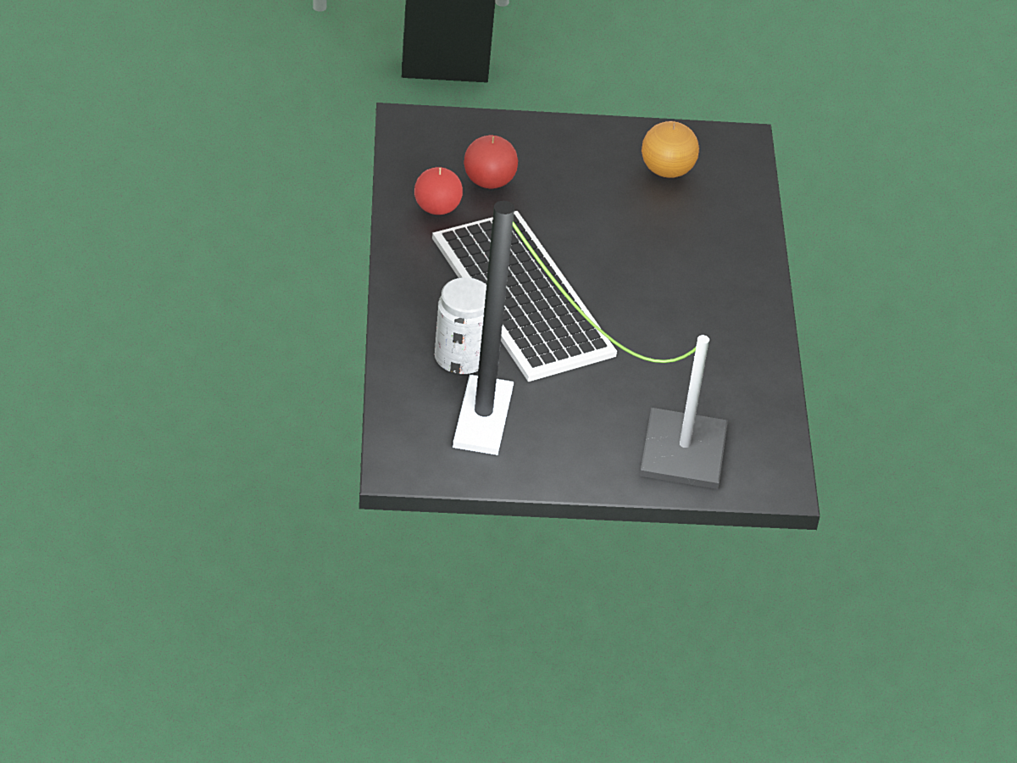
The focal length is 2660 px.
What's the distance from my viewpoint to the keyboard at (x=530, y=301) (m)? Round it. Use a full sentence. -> The keyboard at (x=530, y=301) appears at a camera distance of 3.6 metres.
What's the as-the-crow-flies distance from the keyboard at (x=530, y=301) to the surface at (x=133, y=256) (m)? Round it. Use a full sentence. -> The Euclidean distance from the keyboard at (x=530, y=301) to the surface at (x=133, y=256) measures 1.5 metres.
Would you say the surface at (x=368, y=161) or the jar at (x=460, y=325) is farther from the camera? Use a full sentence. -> Between the surface at (x=368, y=161) and the jar at (x=460, y=325), the one lying at greater depth is the surface at (x=368, y=161).
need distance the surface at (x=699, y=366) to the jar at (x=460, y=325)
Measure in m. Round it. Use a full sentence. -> The Euclidean distance from the surface at (x=699, y=366) to the jar at (x=460, y=325) measures 0.3 metres.
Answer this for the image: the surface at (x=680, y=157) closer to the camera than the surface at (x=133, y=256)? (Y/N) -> Y.
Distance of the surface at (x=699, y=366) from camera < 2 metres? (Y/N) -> N.
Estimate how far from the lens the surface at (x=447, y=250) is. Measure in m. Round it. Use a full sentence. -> The distance between the camera and the surface at (x=447, y=250) comes out to 3.6 metres.
